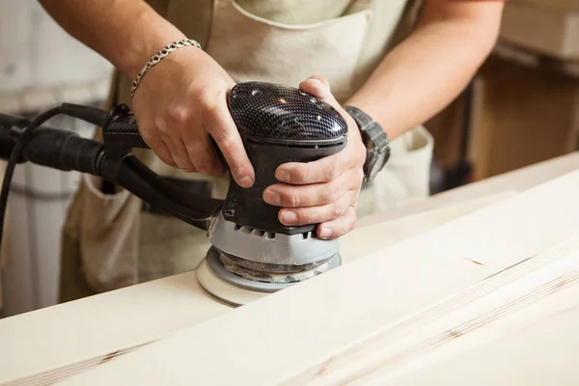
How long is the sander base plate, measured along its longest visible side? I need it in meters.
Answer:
0.142 m or so.
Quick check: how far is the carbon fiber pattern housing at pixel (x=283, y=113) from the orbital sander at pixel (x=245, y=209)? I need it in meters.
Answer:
~0.110 m
